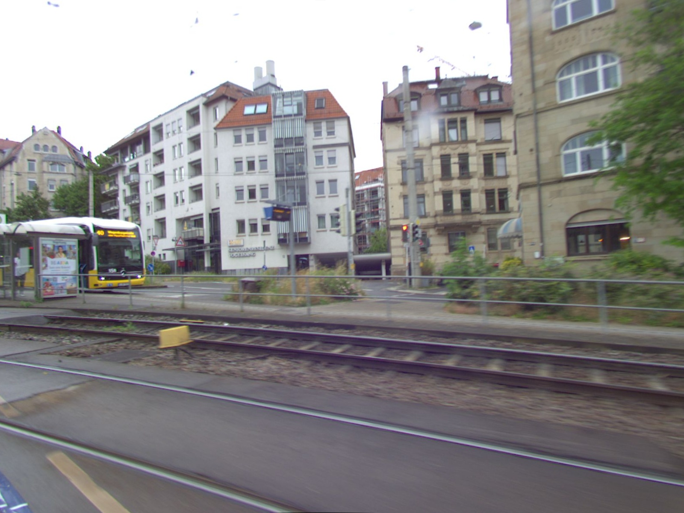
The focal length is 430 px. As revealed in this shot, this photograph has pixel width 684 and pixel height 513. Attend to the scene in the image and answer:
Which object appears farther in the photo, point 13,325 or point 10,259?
point 10,259

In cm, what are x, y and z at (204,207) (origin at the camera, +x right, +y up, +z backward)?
(-1501, 522, -4608)

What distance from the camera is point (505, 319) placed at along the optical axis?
33.4ft

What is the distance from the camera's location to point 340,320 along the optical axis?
9804 mm

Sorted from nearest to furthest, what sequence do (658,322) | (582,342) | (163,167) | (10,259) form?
(582,342), (658,322), (10,259), (163,167)

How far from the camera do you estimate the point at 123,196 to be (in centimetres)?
5908

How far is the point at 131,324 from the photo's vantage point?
10.2 m

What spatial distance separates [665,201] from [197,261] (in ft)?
143

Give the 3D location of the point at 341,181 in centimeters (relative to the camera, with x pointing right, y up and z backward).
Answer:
(-9, 695, -4062)

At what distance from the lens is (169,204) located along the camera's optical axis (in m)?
50.3

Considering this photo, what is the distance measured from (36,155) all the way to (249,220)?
167 ft

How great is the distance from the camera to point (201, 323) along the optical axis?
10.4 m

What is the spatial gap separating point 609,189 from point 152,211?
50.0 metres

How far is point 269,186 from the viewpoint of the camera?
41.2m

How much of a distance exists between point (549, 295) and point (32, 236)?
15.7m

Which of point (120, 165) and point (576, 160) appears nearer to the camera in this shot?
point (576, 160)

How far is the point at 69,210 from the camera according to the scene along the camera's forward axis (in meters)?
65.4

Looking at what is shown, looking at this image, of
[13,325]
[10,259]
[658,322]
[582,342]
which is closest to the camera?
[582,342]

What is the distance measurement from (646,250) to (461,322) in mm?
9551

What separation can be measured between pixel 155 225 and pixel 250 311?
46.1 m

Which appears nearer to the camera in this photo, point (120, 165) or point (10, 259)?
point (10, 259)

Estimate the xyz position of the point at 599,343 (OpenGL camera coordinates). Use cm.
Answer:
(421, -138, -719)

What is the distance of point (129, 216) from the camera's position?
57.9 metres
